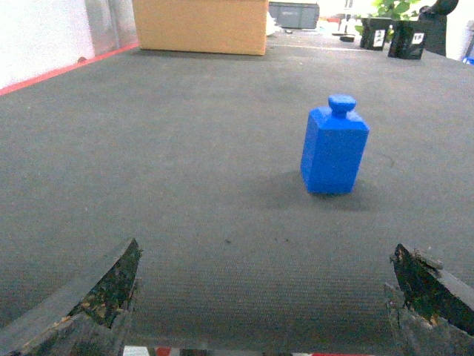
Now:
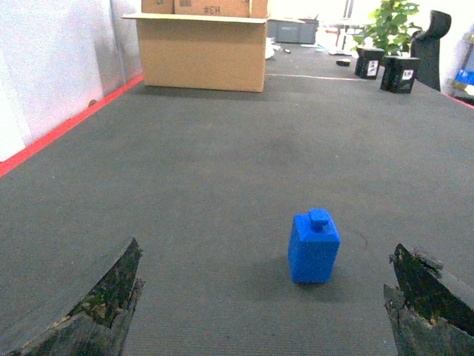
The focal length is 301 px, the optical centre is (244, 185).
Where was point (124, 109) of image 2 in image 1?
[116, 63]
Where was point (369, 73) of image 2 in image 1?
[375, 44]
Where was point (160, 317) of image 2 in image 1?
[142, 221]
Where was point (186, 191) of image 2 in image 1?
[180, 120]
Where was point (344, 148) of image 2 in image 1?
[355, 94]
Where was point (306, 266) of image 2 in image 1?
[326, 168]
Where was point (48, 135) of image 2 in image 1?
[30, 81]
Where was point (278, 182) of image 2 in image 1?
[285, 115]
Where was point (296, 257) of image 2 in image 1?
[313, 155]
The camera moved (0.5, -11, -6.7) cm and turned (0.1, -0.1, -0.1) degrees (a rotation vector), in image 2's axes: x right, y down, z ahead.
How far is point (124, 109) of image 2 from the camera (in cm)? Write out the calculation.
In image 1: (116, 63)
Lens distortion: small
Corrected for the turn = (116, 63) rotated by (-0.1, 0.1, 0.1) degrees = (117, 63)
Disparity in y = 63 - 109 = -46 px
Pixels from centre = 63 - 185 = -122 px
Depth = (focal length * move down - pixels from centre * move ahead) / disparity = (301 * (-11) - (-122) * (-6.7)) / (-46) = (-3311 - 817.4) / (-46) = -4128.4 / (-46) = 89.7 cm
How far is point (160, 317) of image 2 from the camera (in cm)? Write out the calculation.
In image 1: (142, 221)
Lens distortion: small
Corrected for the turn = (142, 221) rotated by (-0.1, 0.1, 0.1) degrees = (143, 221)
Disparity in y = 221 - 317 = -96 px
Pixels from centre = 221 - 185 = 36 px
Depth = (focal length * move down - pixels from centre * move ahead) / disparity = (301 * (-11) - 36 * (-6.7)) / (-96) = (-3311 - (-241.2)) / (-96) = -3069.8 / (-96) = 32.0 cm
